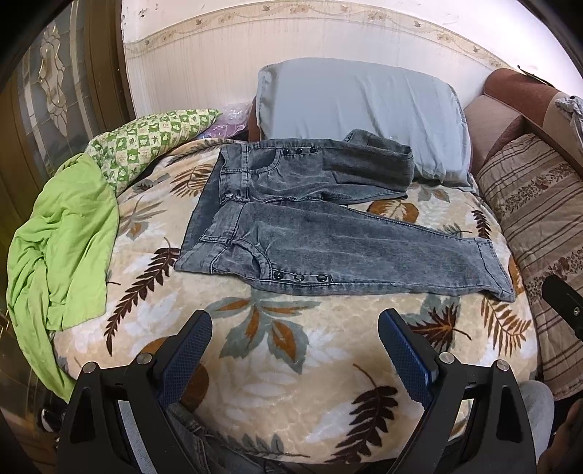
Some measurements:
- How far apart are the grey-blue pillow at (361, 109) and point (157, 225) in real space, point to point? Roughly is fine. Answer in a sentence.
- The straight-line distance between the grey-blue pillow at (361, 109) and point (157, 225) is 593 millimetres.
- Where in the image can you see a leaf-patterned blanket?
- (285, 345)
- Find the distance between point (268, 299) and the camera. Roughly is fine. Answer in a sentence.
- From the lens, point (268, 299) is about 328 millimetres away.
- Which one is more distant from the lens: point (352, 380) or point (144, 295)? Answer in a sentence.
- Between point (144, 295) and point (352, 380), the one that lies farther from the camera is point (144, 295).
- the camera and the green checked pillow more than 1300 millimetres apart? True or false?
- false
